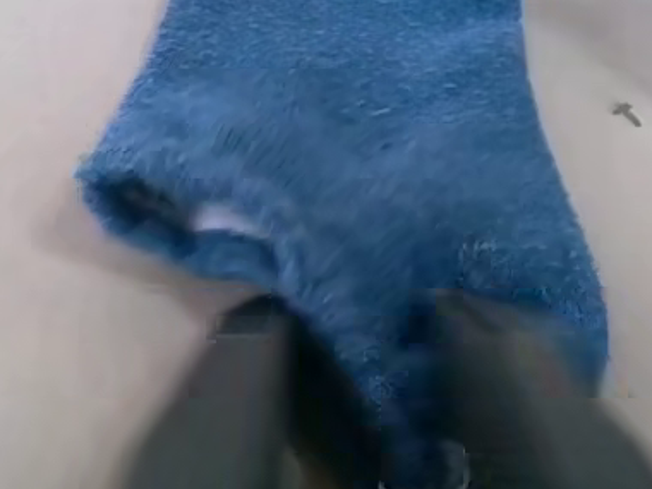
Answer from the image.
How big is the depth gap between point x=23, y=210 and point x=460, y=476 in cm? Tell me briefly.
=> Estimated 2.3 cm.
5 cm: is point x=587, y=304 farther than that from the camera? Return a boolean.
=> true
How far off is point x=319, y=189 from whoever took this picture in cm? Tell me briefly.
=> 10.5 cm, roughly.
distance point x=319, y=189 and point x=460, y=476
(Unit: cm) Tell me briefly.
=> That's roughly 4.6 cm.
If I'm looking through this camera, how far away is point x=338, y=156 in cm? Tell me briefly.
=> Roughly 11.3 cm from the viewpoint.
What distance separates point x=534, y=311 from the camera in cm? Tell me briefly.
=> Its depth is about 10.3 cm.
